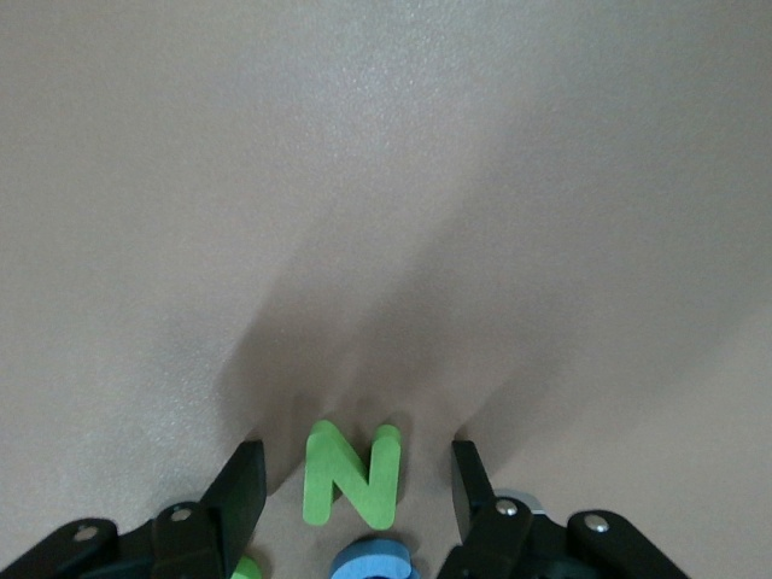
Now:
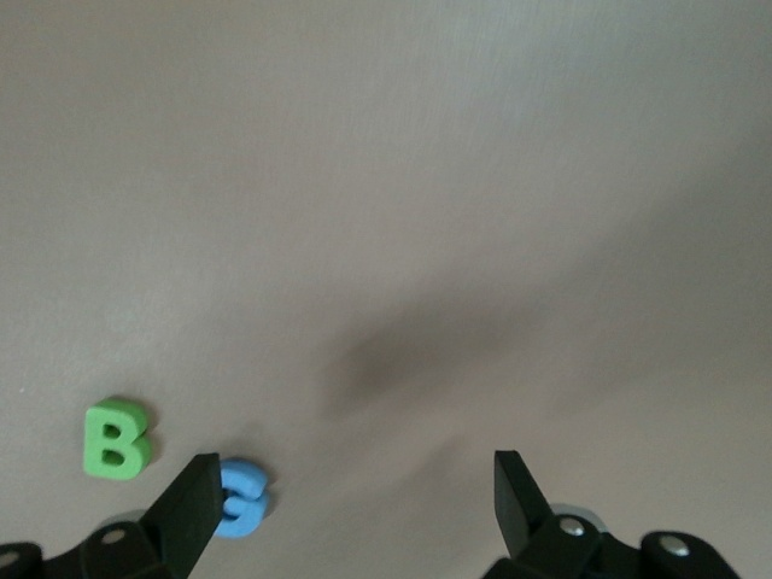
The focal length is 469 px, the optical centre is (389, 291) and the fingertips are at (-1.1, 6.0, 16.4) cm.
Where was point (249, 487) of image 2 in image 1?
[393, 567]
